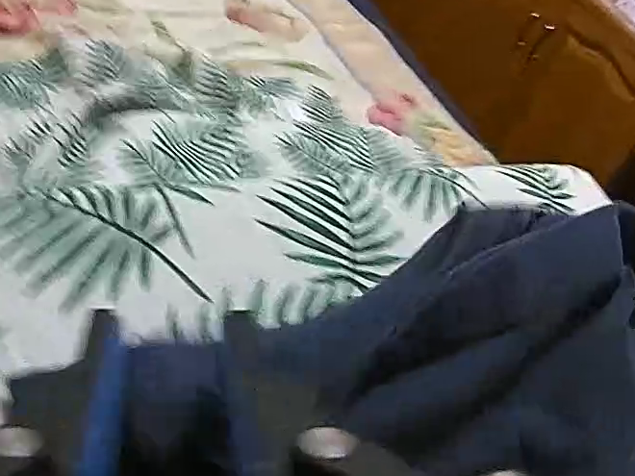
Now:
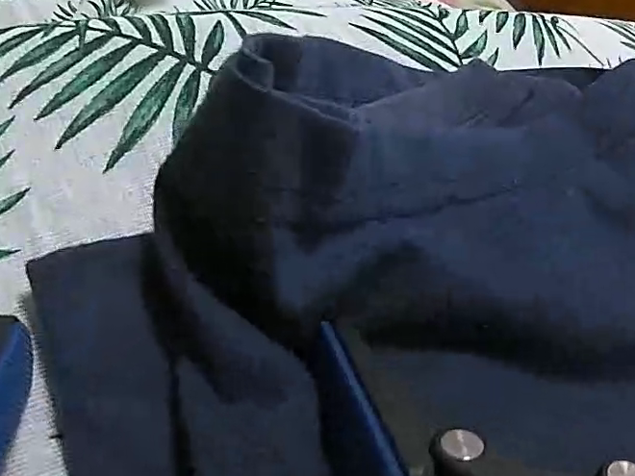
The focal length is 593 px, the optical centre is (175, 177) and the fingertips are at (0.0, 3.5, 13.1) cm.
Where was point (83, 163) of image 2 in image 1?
[46, 309]
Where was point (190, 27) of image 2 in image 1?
[131, 203]
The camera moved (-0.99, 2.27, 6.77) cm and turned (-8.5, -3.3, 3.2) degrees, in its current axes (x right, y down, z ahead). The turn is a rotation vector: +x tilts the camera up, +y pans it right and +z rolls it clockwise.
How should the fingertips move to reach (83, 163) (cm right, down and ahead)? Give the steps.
Match in image 1: (46, 309)
Lens distortion: too large to triangulate
Depth ≈ 15.5 cm
Right of the camera = (x - centre x) · depth / focal length = (83 - 175) · 15.5 / 593 = -2.4 cm
Down from the camera = (y - centre y) · depth / focal length = (163 - 177) · 15.5 / 593 = -0.4 cm
Offset = (right, down, depth) - fingertips = (-2.4, -0.4, 15.5) - (0.0, 3.5, 13.1) = (-2.4, -3.9, 2.4) cm
Between the fingers? no
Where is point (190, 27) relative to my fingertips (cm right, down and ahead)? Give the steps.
Match in image 1: (131, 203)
Lens distortion: small
With the camera's turn undone = (131, 203) rotated by (8.5, 3.3, -3.2) degrees = (164, 116)
Shift in y = 116 - 27 = 89 px
Pixels from centre = 116 - 177 = -61 px
Depth = (focal length · move down - pixels from centre · move ahead) / shift = (593 · 2.27 - (-61) · 6.77) / 89 = (1346.11 - (-412.97)) / 89 = 1759.08 / 89 = 19.8 cm
Right of the camera = (x - centre x) · depth / focal length = (190 - 175) · 19.8 / 593 = 0.5 cm
Down from the camera = (y - centre y) · depth / focal length = (27 - 177) · 19.8 / 593 = -5.0 cm
Offset = (right, down, depth) - fingertips = (0.5, -5.0, 19.8) - (0.0, 3.5, 13.1) = (0.5, -8.5, 6.7) cm
Between the fingers? no
